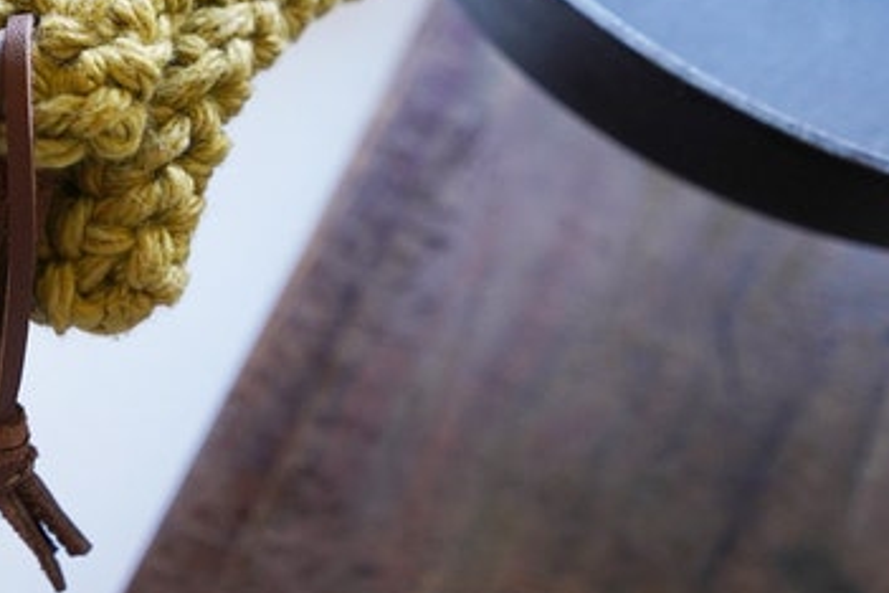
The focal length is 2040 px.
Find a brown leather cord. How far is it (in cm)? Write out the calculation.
Position in the image: (1, 310)
Edge pixels: (6, 21), (56, 589)
Span in pixels = √((56 − 6)² + (589 − 21)²) = 570 px
Physical span ≈ 10.2 cm
Depth = focal length × physical span ÷ span in pixels = 2040 × 10.2 ÷ 570 = 36.5 cm
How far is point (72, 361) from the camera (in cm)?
49.4
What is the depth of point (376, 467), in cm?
50.4
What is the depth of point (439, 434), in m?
0.509
